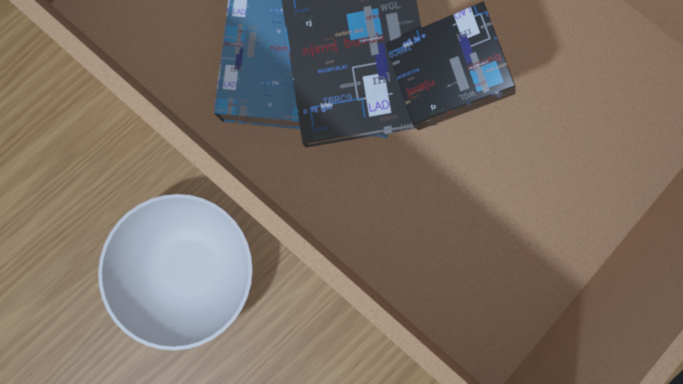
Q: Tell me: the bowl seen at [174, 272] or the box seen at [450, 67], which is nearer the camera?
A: It's the box.
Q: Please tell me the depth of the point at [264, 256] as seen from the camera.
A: About 50.9 cm from the camera.
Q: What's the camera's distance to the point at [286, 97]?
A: The point at [286, 97] sits about 48.7 cm away.
